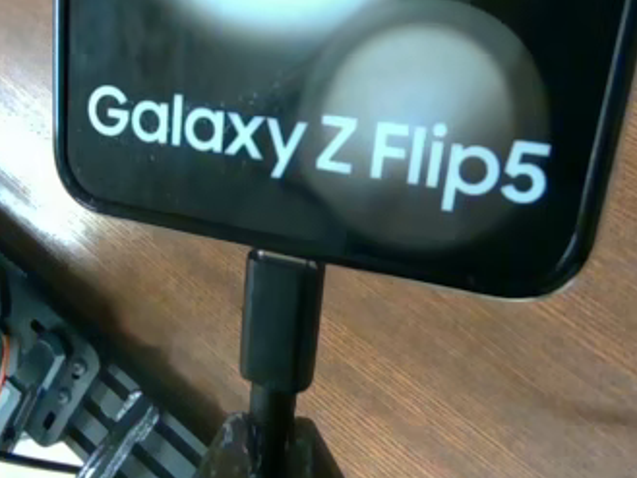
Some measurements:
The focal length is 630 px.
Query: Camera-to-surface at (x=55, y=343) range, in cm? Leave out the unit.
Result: 33.9
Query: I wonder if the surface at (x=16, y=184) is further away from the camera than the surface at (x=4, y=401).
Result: Yep
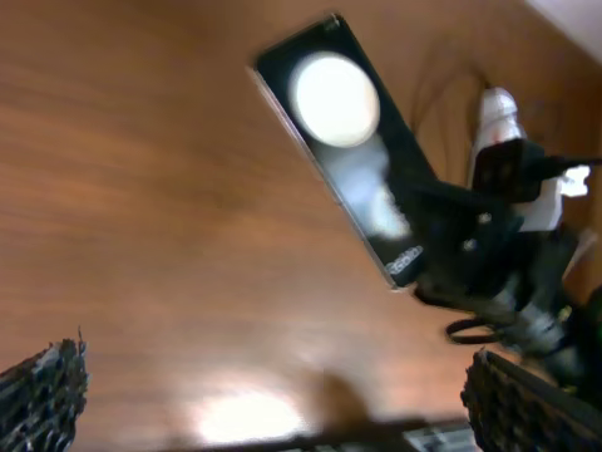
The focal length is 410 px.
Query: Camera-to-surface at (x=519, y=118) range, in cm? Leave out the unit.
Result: 74.1
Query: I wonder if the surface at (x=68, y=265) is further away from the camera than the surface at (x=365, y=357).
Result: Nope
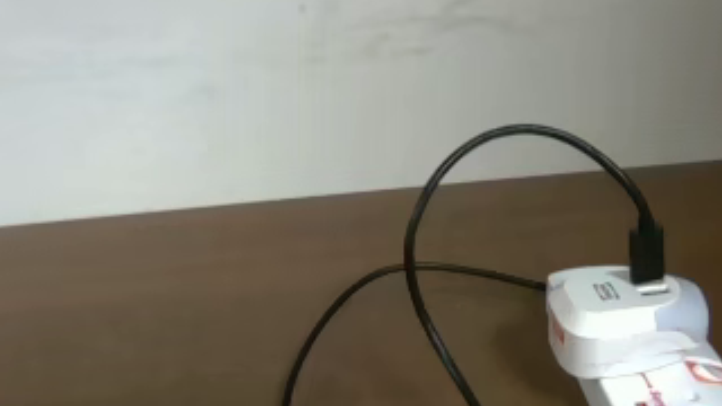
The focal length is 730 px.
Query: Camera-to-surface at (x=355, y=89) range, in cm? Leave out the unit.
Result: 59.2
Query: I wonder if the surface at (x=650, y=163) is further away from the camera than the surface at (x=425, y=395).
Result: Yep
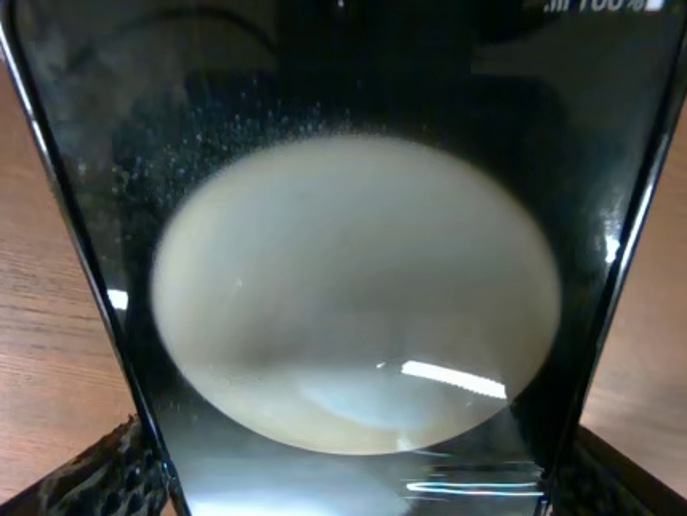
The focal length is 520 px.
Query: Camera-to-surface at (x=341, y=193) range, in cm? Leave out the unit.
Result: 7.1
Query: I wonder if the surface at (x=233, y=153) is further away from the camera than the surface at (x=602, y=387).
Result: Nope
